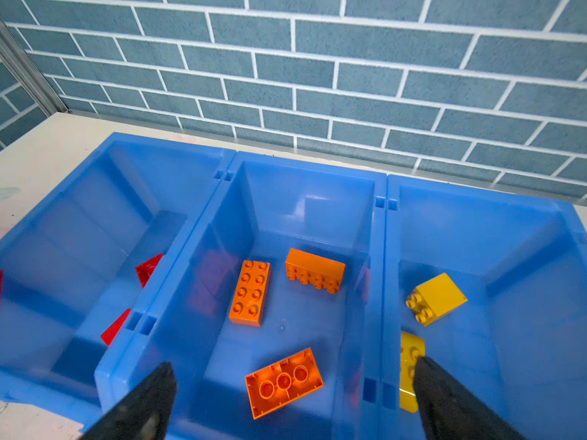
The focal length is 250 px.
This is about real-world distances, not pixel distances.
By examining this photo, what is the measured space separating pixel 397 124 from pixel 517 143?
0.534 feet

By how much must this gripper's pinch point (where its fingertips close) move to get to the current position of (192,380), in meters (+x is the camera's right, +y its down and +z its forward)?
(-0.088, 0.079, 0.119)

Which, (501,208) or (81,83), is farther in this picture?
(81,83)

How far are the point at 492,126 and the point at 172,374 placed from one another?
45.3 cm

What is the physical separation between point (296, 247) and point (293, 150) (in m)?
0.21

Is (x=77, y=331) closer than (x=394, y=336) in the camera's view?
No

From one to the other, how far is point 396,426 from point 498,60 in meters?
0.38

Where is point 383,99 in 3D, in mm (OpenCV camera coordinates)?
(132, -165, 373)

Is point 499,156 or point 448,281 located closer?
point 448,281

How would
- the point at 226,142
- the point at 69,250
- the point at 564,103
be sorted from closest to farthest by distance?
1. the point at 69,250
2. the point at 564,103
3. the point at 226,142

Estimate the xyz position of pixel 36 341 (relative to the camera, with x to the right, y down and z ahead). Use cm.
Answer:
(-24.5, 10.8, 22.6)

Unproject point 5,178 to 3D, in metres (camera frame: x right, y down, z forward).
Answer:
(-0.507, -0.068, 0.424)

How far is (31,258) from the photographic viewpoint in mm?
215

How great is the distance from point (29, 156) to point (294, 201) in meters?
0.54

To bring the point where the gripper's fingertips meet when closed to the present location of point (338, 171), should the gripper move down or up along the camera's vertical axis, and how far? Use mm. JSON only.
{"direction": "up", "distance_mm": 97}

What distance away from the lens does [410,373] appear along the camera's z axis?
0.22 meters

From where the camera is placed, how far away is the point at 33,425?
0.22m

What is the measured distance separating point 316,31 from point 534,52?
251mm

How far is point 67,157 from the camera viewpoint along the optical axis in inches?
17.75

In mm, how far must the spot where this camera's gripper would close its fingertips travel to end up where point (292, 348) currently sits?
173

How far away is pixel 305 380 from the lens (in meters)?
0.21

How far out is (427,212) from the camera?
24.7cm

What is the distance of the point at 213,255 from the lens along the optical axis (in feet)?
0.72

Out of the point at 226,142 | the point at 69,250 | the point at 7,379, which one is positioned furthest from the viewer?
the point at 226,142

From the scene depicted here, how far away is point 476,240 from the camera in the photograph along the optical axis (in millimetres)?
257

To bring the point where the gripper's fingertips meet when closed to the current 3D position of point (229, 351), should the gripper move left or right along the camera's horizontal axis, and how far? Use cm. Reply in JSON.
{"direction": "left", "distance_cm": 6.4}

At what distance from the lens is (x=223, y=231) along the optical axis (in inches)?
9.14
